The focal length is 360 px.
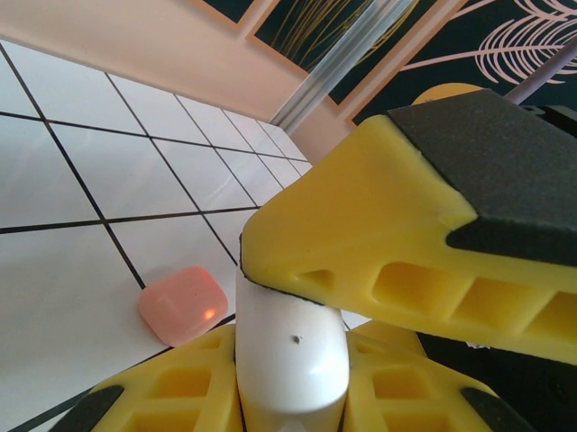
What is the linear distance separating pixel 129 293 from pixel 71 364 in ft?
0.180

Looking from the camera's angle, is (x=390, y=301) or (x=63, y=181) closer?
(x=390, y=301)

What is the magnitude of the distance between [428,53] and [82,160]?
2.041ft

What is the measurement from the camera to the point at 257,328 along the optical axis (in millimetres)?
64

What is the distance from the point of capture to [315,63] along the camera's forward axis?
70.3 cm

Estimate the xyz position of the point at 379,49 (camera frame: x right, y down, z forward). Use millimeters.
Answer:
(180, -328, 691)

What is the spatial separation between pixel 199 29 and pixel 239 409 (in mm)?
502

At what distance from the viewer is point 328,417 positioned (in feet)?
0.200

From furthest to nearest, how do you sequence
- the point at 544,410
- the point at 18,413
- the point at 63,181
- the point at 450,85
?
1. the point at 450,85
2. the point at 63,181
3. the point at 18,413
4. the point at 544,410

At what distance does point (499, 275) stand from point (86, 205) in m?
0.257

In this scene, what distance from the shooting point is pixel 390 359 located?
73mm

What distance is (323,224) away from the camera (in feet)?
0.189

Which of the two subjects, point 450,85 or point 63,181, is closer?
point 63,181

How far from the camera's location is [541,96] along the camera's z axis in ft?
1.901

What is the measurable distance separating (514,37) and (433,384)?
0.715 m

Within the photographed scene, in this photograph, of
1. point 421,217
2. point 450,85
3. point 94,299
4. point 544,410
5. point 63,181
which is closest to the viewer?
point 421,217

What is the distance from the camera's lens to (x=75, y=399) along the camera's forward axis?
163mm

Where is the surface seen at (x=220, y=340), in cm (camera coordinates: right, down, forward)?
(-1.5, 2.8, 8.1)

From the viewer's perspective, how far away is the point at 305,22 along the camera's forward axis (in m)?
0.584

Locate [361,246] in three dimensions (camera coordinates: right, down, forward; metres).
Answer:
(0.011, 0.004, 0.052)

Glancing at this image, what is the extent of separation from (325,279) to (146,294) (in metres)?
0.181

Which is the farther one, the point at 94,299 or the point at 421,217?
the point at 94,299

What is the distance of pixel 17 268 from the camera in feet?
0.604
